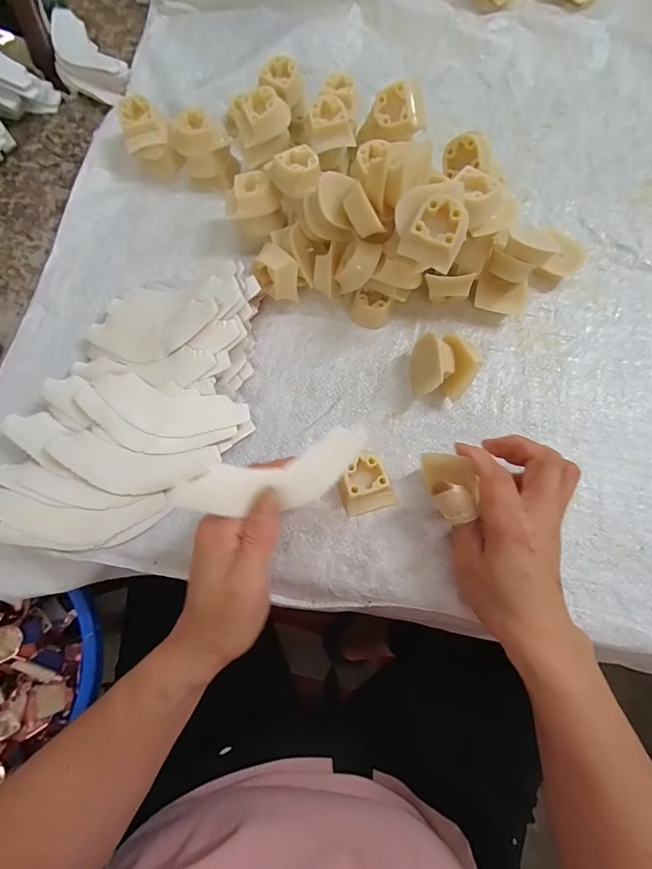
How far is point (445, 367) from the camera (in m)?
0.30
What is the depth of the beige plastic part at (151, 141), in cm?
37.5
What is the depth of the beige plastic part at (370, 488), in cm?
30.2
